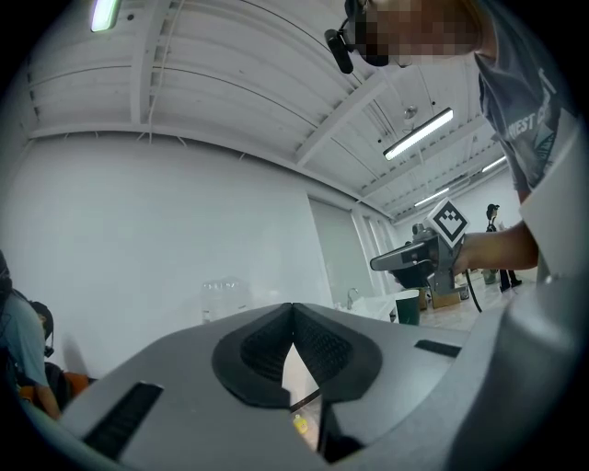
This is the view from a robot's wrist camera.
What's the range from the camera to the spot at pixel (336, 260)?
Depth: 200.3 centimetres.

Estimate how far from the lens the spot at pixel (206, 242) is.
That's 94.9 centimetres.

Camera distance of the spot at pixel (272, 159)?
The camera is 158.1 centimetres from the spot at pixel (272, 159).

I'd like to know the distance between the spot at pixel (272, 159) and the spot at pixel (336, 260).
It's about 164.7 centimetres.

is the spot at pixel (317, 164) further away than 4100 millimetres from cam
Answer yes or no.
No.

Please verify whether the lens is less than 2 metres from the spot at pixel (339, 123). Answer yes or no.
Yes.

